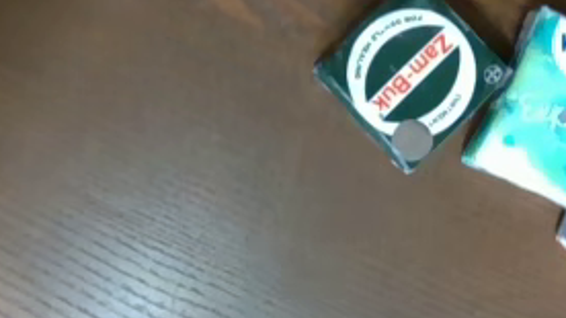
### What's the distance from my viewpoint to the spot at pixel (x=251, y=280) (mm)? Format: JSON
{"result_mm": 318}

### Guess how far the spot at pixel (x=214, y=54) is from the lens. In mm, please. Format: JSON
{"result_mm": 310}

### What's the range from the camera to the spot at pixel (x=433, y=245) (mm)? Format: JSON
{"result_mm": 315}

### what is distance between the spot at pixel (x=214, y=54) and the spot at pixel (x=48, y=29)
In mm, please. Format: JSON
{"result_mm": 79}

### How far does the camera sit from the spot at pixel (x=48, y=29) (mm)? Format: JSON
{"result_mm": 311}

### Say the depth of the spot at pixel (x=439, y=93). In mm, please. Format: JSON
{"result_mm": 283}

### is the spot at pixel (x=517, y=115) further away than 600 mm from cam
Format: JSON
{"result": false}

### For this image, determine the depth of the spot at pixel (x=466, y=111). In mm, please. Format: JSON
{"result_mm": 283}

